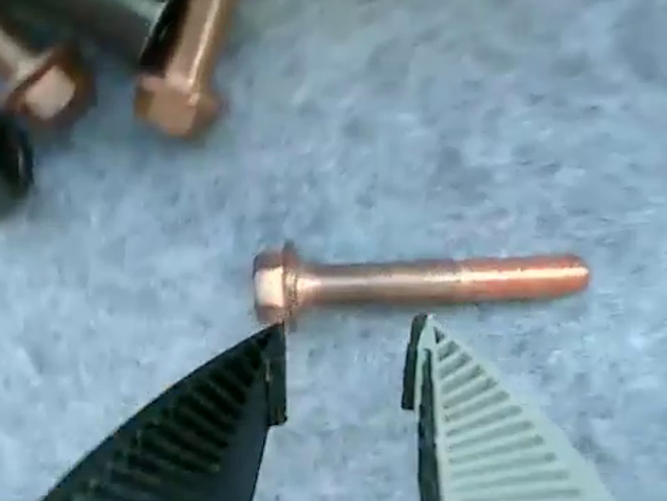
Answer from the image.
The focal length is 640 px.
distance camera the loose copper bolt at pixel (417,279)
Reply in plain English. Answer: Looks like 14.0 centimetres.
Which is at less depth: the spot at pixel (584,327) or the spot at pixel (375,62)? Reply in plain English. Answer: The spot at pixel (375,62), it seems.
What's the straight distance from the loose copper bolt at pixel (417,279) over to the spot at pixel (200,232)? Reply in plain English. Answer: It comes to 4.8 centimetres.
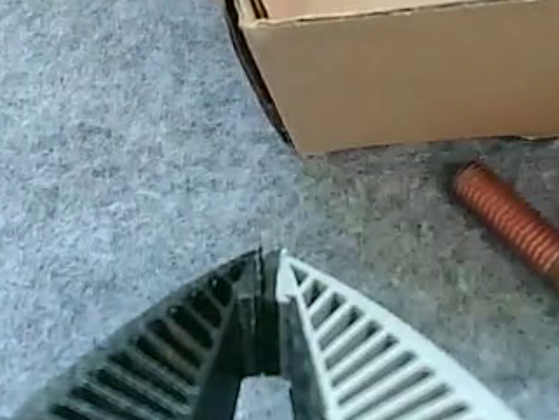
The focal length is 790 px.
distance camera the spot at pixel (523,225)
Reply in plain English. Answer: Looks like 14.8 centimetres.
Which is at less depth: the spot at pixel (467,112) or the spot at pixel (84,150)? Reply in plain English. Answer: The spot at pixel (467,112), it seems.
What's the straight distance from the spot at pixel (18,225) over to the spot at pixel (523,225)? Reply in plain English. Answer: It comes to 10.3 centimetres.
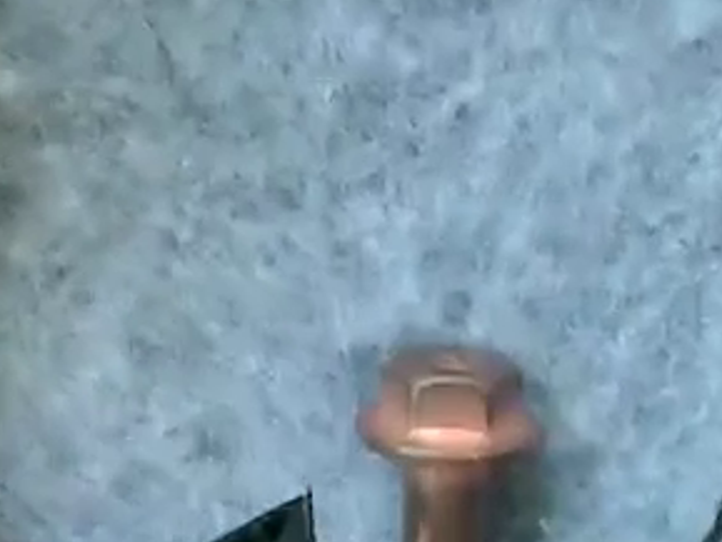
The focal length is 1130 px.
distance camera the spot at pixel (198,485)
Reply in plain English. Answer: Looks like 12.9 centimetres.
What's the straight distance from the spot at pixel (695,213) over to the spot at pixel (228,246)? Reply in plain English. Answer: It comes to 5.2 centimetres.
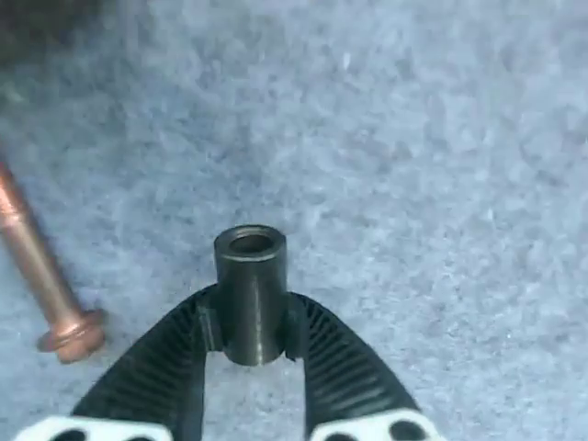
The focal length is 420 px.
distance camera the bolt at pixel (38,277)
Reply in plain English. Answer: Looks like 12.2 centimetres.
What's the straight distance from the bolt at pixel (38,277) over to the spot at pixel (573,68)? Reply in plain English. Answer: It comes to 15.9 centimetres.
